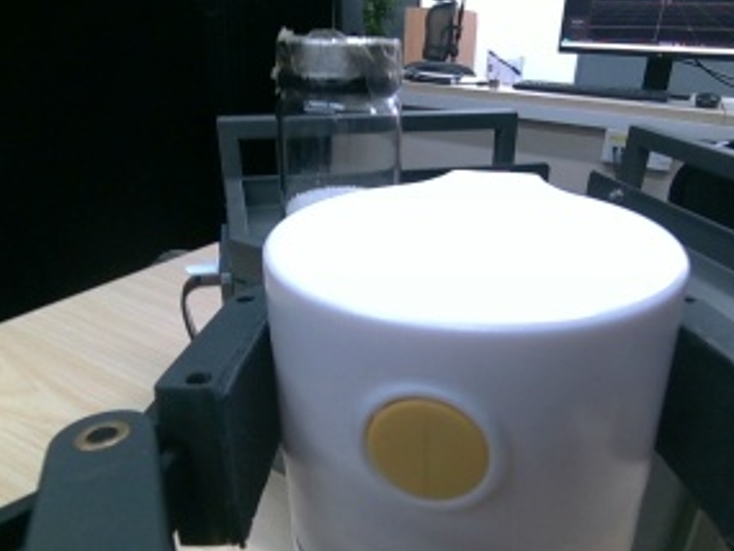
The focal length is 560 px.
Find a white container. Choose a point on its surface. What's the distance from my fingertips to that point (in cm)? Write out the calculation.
Where the fingertips would meet: at (451, 329), depth ≈ 11.2 cm
White container: at (475, 292), depth ≈ 6.5 cm
Forward = object depth − fingertip depth = 6.5 − 11.2 = -4.7 cm
Right of the fingertips ≈ -0.1 cm
Down from the fingertips ≈ -0.8 cm
Straight-line distance = √(forward² + right² + down²) = √((-4.7)² + (-0.1)² + (-0.8)²) = 4.8 cm
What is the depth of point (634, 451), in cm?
7.6
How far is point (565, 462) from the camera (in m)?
0.07
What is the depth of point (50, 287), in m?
1.42
